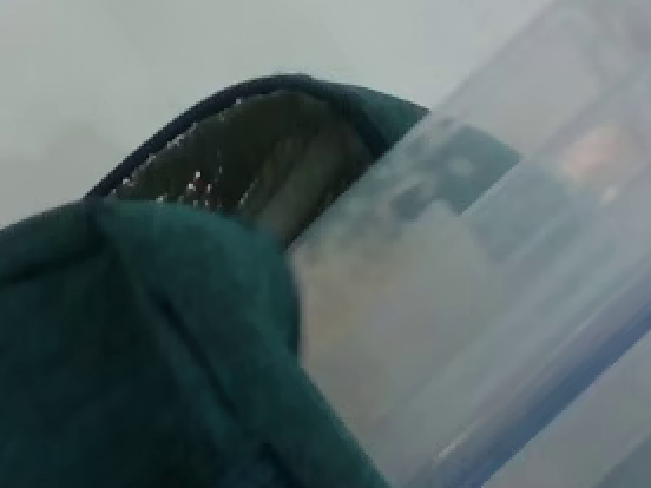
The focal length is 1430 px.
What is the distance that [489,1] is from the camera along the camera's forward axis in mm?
767

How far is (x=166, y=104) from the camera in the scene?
0.505 metres

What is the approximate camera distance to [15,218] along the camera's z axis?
0.419 metres

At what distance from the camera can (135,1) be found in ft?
1.703

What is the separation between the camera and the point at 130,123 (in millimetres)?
484

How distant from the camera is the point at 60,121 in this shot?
45.5 centimetres

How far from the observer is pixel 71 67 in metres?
0.472
